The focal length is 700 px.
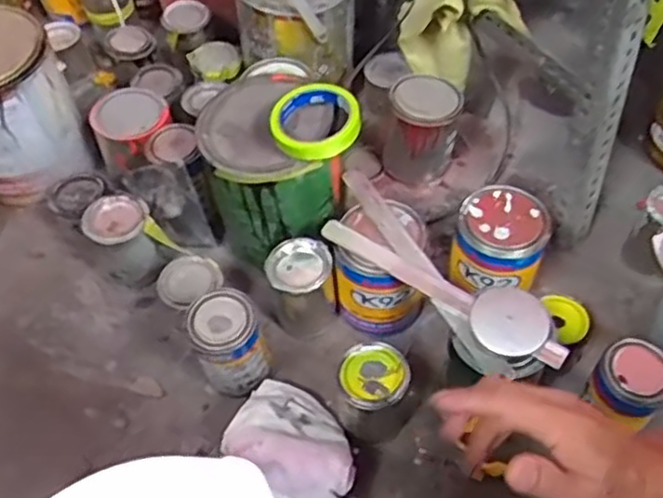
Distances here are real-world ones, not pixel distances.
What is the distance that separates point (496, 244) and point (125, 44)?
61.7cm

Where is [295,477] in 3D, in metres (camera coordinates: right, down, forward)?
(-0.034, 0.217, 0.671)

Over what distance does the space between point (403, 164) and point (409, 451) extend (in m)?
0.370

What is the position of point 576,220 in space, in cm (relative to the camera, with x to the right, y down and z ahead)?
(30.3, -3.6, 85.2)

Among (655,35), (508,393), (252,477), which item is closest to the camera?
(252,477)

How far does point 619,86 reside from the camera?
704 millimetres

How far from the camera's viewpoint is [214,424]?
30.59 inches

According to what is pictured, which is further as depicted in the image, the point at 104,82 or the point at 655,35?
the point at 104,82

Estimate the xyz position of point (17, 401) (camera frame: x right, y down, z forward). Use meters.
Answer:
(-0.349, 0.170, 0.801)

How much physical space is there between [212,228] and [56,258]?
7.96 inches

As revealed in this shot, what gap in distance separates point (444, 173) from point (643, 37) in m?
0.326

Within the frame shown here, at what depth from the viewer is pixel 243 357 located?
718 mm

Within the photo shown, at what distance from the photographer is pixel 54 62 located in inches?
33.67

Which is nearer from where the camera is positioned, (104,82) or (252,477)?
(252,477)

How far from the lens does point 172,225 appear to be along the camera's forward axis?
0.890m

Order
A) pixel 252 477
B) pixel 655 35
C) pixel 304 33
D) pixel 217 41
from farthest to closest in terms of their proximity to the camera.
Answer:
pixel 217 41
pixel 304 33
pixel 655 35
pixel 252 477

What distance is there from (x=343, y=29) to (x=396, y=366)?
1.488 feet

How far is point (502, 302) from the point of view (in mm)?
669

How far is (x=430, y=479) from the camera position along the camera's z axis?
0.739 metres

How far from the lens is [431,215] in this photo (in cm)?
92.8

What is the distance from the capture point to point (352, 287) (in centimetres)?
77.0

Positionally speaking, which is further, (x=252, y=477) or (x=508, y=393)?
(x=508, y=393)

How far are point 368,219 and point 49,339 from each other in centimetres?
40.8
